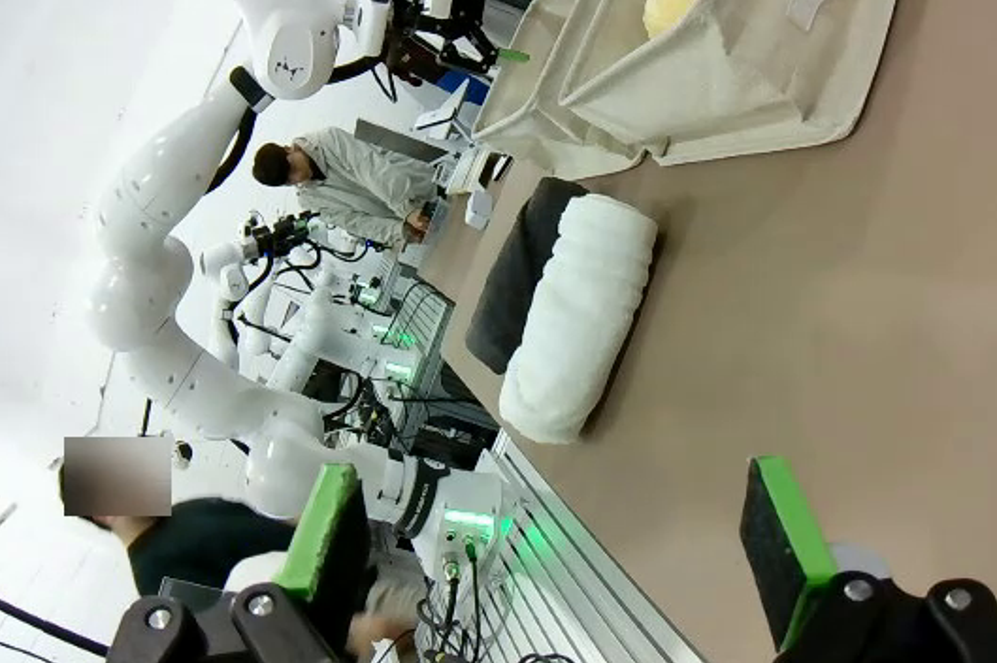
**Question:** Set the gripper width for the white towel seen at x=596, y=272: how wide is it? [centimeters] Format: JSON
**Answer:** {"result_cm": 8.2}

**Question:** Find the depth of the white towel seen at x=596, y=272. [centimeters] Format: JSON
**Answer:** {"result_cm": 55.1}

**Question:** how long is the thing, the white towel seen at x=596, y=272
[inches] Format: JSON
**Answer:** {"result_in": 8.1}

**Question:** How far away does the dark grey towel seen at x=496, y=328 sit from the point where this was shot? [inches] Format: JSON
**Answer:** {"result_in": 27.9}

